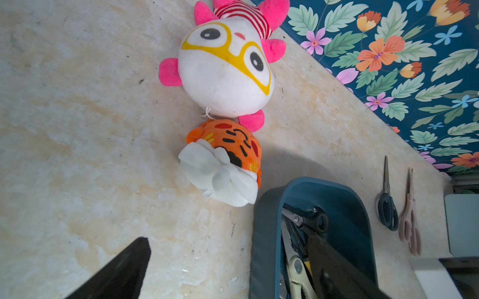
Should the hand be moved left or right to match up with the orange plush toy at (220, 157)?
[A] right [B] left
B
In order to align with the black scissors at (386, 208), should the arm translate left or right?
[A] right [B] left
A
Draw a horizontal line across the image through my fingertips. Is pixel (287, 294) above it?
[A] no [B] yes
A
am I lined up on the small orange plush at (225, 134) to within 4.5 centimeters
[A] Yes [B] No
A
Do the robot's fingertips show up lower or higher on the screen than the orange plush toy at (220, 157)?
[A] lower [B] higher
A
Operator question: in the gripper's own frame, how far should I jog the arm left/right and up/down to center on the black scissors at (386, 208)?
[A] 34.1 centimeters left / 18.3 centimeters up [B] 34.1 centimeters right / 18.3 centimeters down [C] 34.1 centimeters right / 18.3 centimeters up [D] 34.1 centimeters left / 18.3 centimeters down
B
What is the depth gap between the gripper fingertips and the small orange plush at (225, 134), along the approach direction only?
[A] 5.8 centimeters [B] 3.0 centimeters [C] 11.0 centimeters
C
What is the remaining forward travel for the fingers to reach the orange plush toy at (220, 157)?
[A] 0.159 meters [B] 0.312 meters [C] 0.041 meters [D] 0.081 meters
D
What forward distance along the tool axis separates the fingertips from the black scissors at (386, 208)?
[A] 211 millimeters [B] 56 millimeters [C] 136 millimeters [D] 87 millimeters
A
